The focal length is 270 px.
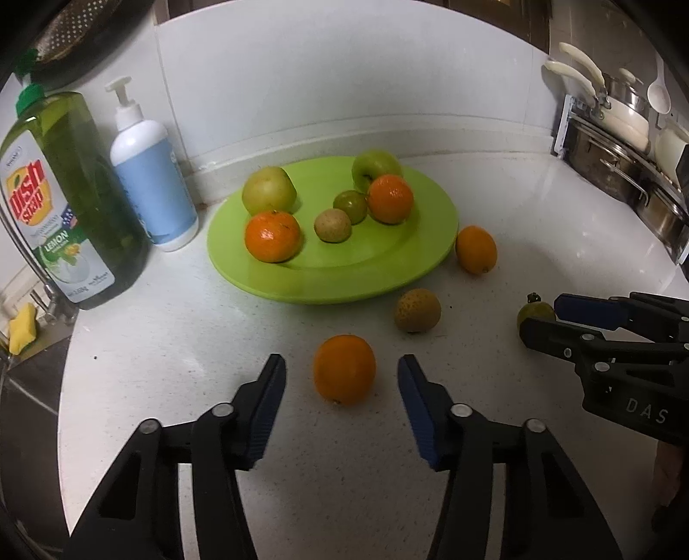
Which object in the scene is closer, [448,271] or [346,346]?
[346,346]

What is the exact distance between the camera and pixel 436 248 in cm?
17.9

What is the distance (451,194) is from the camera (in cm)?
26.4

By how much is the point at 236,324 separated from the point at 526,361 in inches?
7.65

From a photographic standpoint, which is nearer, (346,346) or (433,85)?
(346,346)

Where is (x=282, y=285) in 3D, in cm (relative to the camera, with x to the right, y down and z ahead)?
(-3.7, -0.5, 16.5)

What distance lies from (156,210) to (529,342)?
30.8cm

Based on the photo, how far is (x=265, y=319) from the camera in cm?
17.2

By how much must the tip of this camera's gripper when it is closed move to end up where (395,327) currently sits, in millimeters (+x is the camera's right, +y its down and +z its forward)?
(34, -13, 30)

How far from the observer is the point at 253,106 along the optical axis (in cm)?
23.4

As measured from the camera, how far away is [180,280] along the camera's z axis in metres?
0.20

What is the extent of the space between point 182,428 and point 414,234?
19.5 cm

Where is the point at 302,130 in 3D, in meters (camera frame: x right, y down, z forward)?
(-0.047, -0.198, 0.278)

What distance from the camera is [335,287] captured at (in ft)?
0.54

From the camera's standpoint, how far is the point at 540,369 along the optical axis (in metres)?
0.13

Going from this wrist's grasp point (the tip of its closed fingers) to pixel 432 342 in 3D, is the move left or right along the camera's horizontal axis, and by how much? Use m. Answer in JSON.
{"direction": "right", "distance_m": 0.055}

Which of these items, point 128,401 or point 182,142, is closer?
point 128,401

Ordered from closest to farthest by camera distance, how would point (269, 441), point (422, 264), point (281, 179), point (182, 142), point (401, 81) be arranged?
point (269, 441) → point (422, 264) → point (281, 179) → point (182, 142) → point (401, 81)

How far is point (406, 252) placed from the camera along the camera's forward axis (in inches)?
7.28

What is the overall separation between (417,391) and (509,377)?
8.8 cm

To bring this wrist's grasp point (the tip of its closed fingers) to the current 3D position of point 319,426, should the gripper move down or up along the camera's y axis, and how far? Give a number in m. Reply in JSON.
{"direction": "down", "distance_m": 0.035}

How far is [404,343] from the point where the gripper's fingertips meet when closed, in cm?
4.4

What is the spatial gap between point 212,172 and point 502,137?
0.47 meters

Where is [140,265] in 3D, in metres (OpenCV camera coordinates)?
(-0.208, -0.029, 0.216)

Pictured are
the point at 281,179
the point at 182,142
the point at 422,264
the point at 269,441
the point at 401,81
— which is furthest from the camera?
the point at 401,81

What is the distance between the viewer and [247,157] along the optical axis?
0.27 meters

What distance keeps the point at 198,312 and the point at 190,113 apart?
0.739ft
